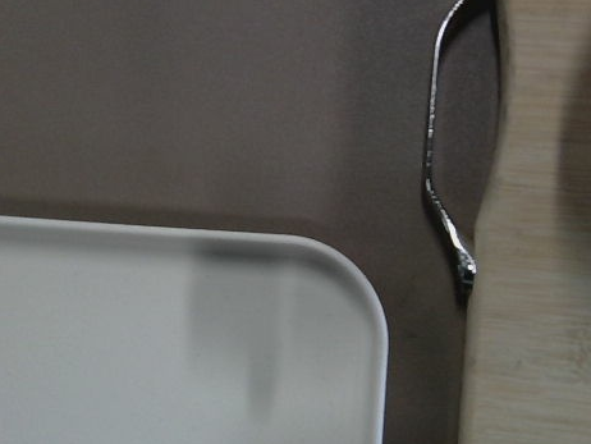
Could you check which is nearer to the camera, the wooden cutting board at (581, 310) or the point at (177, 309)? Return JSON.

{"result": "wooden cutting board at (581, 310)"}

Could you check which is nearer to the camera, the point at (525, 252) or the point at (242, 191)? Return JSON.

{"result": "point at (525, 252)"}

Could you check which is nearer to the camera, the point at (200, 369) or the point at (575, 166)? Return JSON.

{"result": "point at (575, 166)"}

